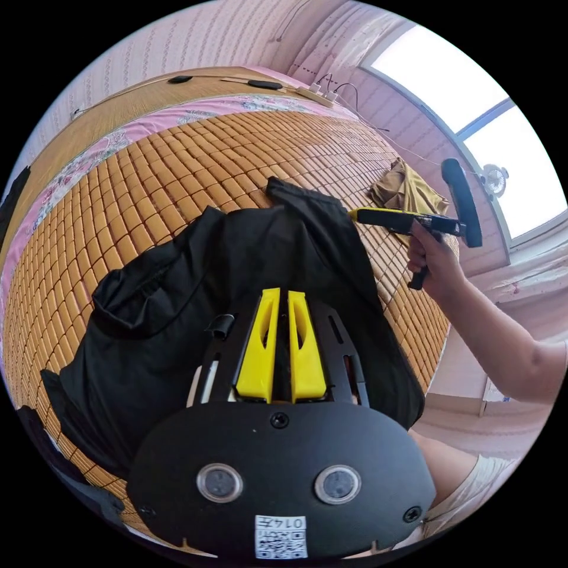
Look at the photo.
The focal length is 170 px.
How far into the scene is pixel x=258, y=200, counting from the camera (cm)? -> 21.9 centimetres
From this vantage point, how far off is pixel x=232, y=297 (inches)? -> 6.8 inches
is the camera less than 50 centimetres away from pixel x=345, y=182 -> yes
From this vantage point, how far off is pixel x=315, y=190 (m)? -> 0.262 metres
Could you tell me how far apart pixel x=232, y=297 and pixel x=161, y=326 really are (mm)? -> 82 millimetres
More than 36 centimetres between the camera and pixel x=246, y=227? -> no
